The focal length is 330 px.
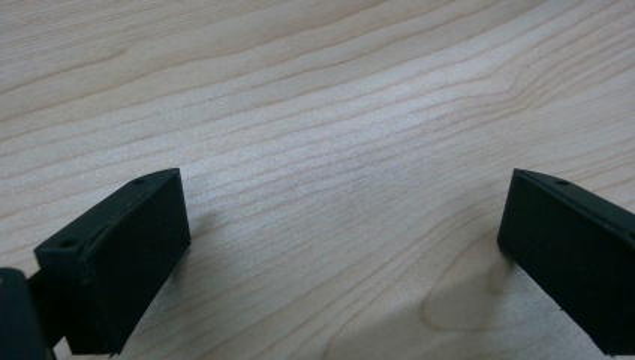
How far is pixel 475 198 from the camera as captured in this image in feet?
0.371

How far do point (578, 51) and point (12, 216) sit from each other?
233mm

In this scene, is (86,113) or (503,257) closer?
(503,257)

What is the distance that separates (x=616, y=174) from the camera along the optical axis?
118 millimetres

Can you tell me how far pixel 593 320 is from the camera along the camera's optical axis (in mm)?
66

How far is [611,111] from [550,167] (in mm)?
42

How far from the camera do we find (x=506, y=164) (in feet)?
0.392

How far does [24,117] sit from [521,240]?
0.576 feet

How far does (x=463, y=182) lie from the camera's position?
11.6cm

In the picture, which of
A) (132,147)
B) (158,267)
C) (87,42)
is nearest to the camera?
(158,267)

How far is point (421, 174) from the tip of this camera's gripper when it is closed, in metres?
0.028

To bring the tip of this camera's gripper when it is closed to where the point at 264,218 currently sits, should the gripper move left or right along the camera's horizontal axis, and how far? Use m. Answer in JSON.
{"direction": "left", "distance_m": 0.028}

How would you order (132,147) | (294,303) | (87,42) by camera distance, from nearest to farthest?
1. (294,303)
2. (132,147)
3. (87,42)

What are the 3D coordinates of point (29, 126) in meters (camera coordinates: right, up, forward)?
(-0.110, 0.020, 0.123)

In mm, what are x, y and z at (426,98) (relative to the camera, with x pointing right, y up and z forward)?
(44, 34, 132)

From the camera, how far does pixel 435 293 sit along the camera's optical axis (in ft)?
0.325

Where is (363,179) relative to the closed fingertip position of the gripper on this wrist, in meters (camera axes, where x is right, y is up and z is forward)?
(0.006, 0.002, 0.004)

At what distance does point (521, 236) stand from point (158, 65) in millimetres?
147

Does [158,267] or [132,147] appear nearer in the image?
[158,267]

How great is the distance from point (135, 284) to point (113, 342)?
0.011 meters

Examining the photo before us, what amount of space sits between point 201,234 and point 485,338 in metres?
0.092

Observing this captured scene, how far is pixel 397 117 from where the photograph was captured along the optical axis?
0.419 ft

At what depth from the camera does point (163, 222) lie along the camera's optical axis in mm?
77

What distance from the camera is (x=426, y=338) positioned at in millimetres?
94

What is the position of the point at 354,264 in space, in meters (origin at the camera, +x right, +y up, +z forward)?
(0.012, -0.026, 0.102)

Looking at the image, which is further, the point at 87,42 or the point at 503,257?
the point at 87,42

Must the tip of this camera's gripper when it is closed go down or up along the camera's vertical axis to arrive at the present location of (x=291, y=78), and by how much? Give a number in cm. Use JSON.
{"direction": "up", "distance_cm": 4.4}
